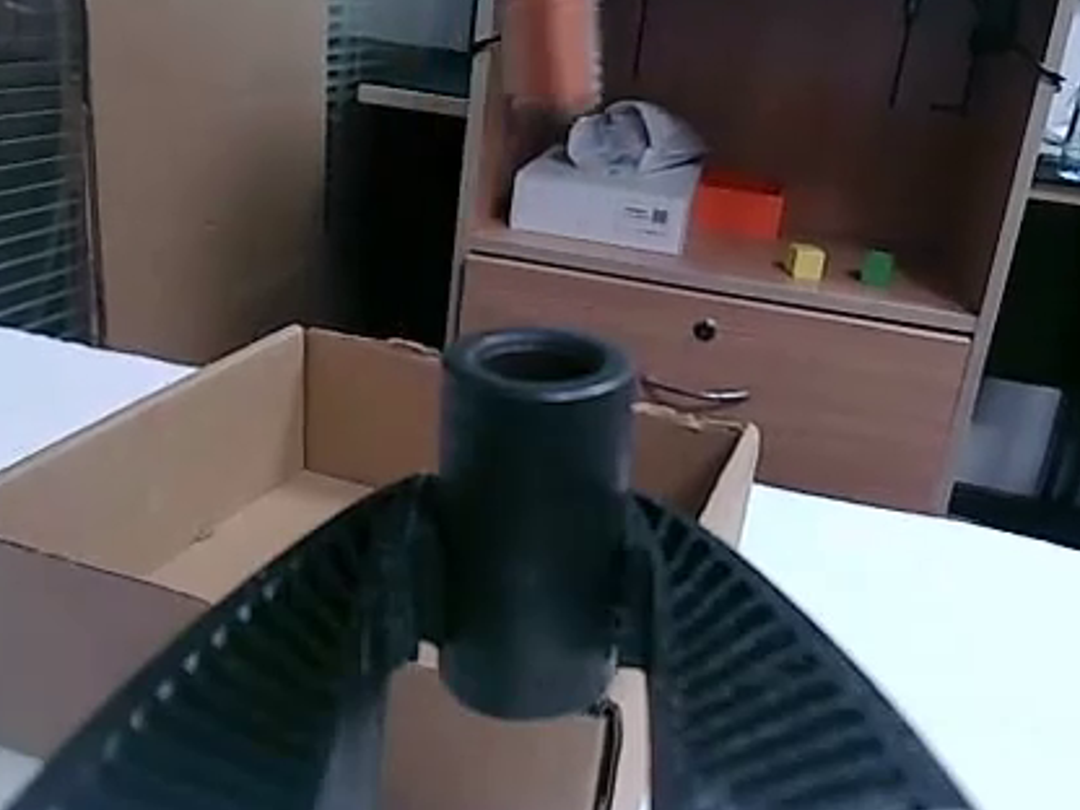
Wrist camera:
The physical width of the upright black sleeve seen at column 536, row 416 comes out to 2.0 cm.
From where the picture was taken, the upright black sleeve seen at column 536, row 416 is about 12.3 cm away.
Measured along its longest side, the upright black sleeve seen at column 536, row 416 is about 4.5 cm.
